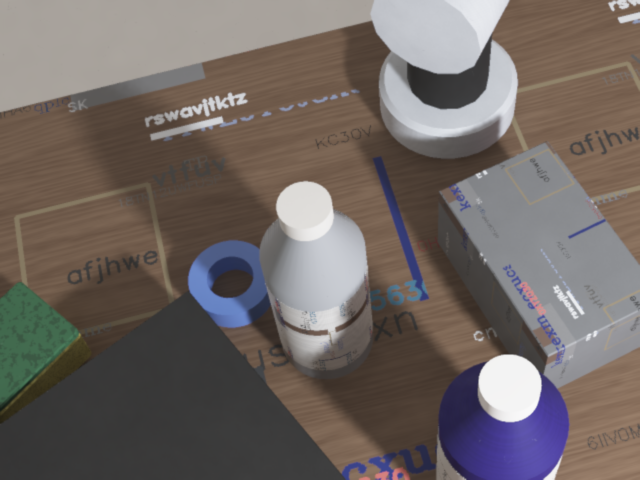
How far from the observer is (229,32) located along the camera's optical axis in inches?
80.93

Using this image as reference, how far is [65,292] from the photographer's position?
0.77m

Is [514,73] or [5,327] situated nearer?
[5,327]

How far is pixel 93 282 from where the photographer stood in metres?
0.78

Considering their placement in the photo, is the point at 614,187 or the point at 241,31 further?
the point at 241,31

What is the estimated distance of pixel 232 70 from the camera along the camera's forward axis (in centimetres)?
86.0

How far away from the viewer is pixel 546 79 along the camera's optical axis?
0.83 meters

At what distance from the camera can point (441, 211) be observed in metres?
0.73

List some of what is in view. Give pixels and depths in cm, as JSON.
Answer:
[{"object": "box", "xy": [543, 264], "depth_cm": 67.9}]

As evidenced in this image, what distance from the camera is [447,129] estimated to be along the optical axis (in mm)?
774

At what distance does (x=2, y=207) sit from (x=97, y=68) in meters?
1.27

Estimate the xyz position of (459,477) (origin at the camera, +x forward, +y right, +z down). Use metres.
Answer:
(0.590, 0.075, 0.127)

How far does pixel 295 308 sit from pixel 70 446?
162 millimetres

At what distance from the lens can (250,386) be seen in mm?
674

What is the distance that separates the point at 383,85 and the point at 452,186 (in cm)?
12.3

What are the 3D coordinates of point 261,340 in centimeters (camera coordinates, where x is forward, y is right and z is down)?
(74.3, -3.9, 6.8)

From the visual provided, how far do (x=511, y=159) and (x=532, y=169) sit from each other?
0.01 m
